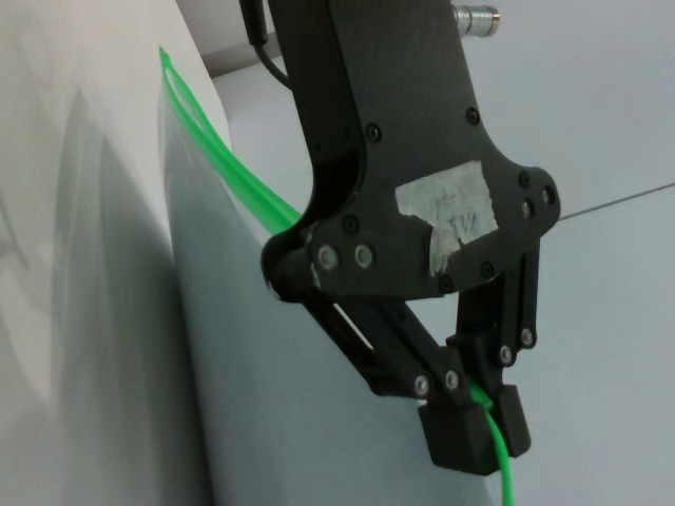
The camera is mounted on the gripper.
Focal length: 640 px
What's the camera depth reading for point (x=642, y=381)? 0.441 m
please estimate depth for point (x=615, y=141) 0.567 m
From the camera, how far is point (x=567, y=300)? 0.487 m
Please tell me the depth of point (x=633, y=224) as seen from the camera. 0.513 m
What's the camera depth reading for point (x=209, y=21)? 0.720 m
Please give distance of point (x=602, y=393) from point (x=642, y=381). 0.028 m
